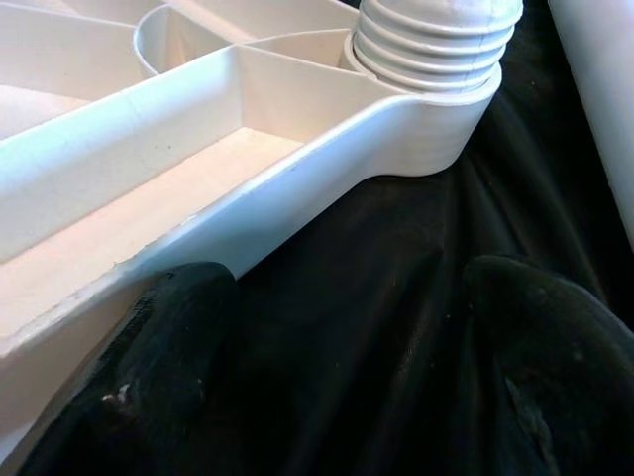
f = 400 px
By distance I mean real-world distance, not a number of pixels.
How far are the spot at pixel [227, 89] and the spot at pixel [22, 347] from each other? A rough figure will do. Somewhere around 12 cm.
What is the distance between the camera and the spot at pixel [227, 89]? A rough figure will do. About 16 cm.
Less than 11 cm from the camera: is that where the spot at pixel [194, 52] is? No
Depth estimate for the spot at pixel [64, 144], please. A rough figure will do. The spot at pixel [64, 144] sits about 12 cm away.
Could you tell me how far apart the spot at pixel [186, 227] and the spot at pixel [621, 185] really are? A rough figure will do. That's roughly 12 cm.
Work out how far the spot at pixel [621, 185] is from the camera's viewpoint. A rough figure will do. Maybe 12 cm.
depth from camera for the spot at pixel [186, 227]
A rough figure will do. Depth: 8 cm.
